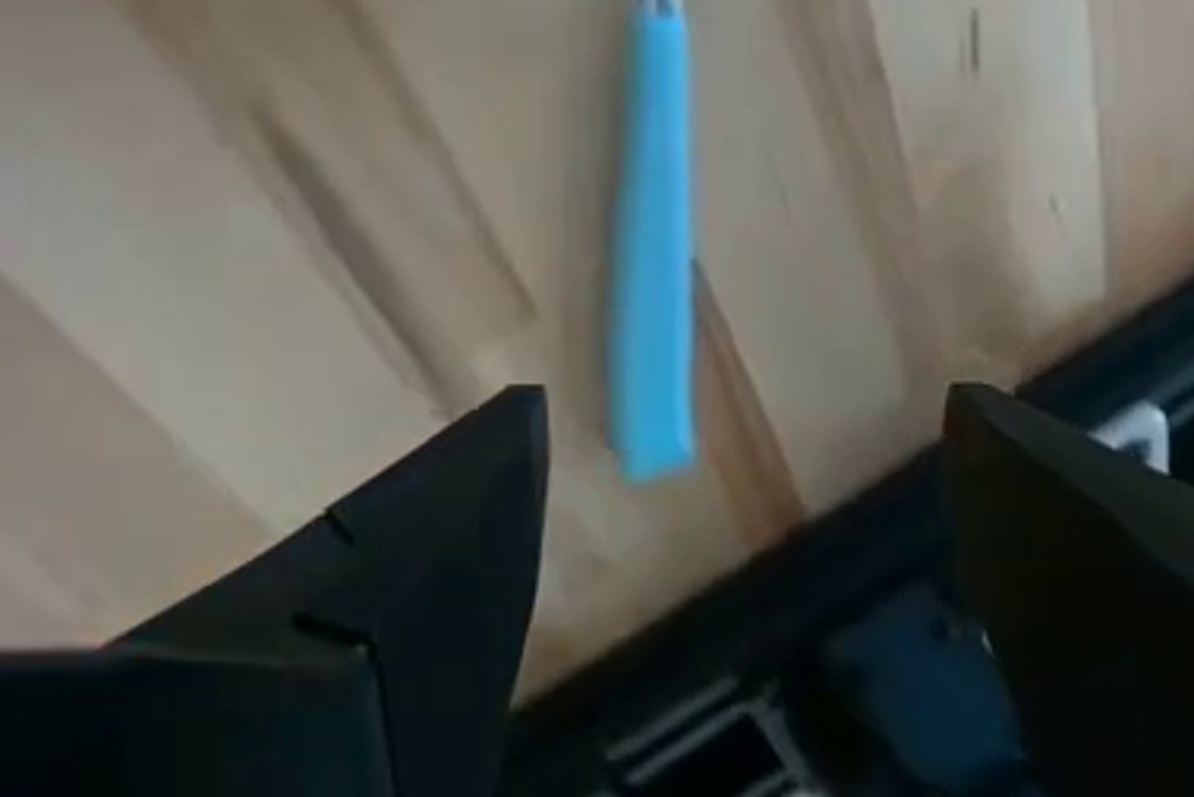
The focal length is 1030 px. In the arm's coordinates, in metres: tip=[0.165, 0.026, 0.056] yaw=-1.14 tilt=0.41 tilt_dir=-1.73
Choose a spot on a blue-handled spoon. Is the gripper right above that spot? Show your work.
Blue-handled spoon: pixel (656, 240)
Going straight down, the gripper lands at: (598, 171)
Gap right in the image: about 0.009 m
Gap up in the image: about -0.012 m
Image right, in the arm's axes = (cos(yaw), sin(yaw)) = (cos(-1.14), sin(-1.14)) = (0.418, -0.909)
Image up, in the arm's axes = (-sin(yaw), cos(yaw)) = (0.909, 0.418)
Move = gap right * image right + gap up * image up = 0.009 * (0.418, -0.909) + (-0.012) * (0.909, 0.418) = (-0.007, -0.013) m
Goal = tip + move = (0.165, 0.026) + (-0.007, -0.013) = (0.158, 0.013) m
Distance to move = sqrt((-0.007)^2 + (-0.013)^2) = 0.015 m
Lined up (within 0.02 m)? 0.015 < 0.02, so yes
